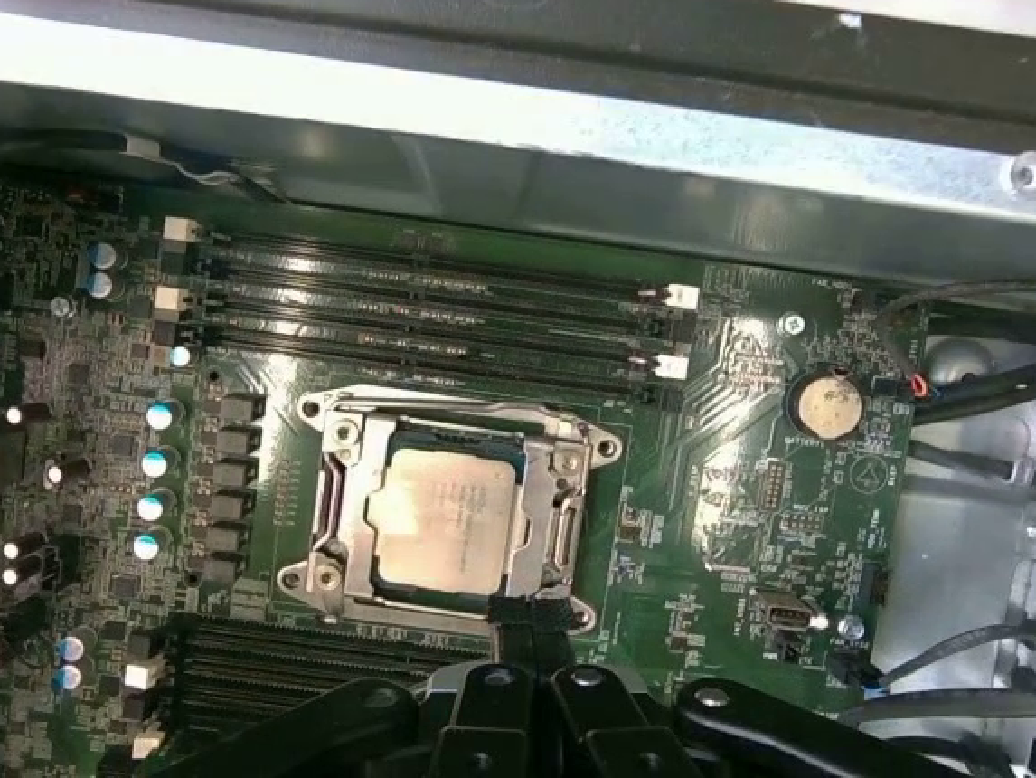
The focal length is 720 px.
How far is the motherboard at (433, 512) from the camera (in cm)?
23.4
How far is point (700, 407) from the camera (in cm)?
22.9
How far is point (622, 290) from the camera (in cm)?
22.3
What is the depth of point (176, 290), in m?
0.21
